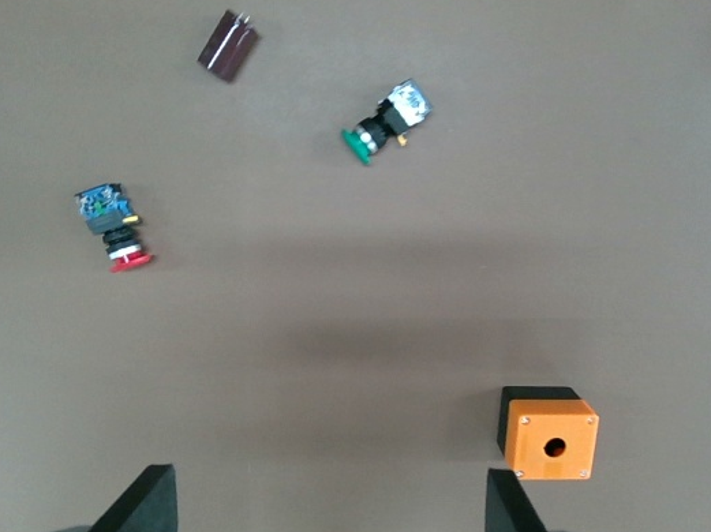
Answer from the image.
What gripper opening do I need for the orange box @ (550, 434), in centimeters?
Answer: For the orange box @ (550, 434), the width is 9.0cm.
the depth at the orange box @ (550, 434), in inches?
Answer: The camera sees the orange box @ (550, 434) at a depth of 19.9in.
